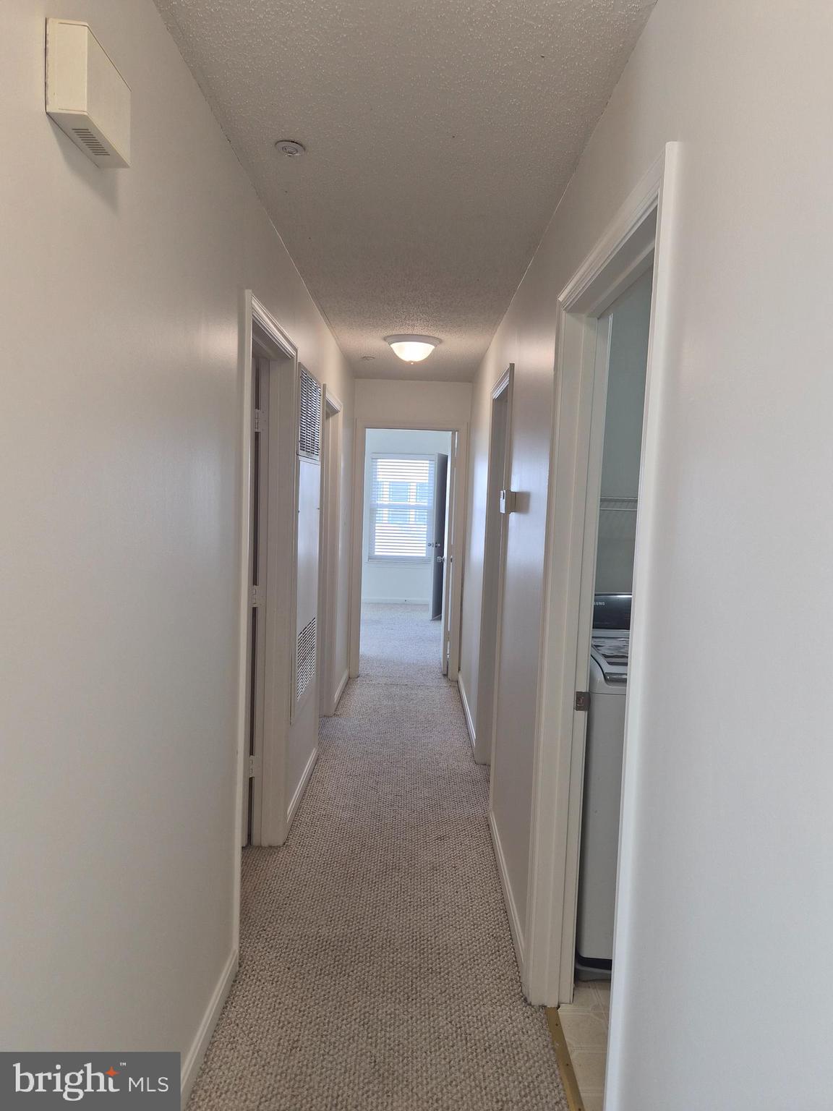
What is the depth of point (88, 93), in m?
1.072
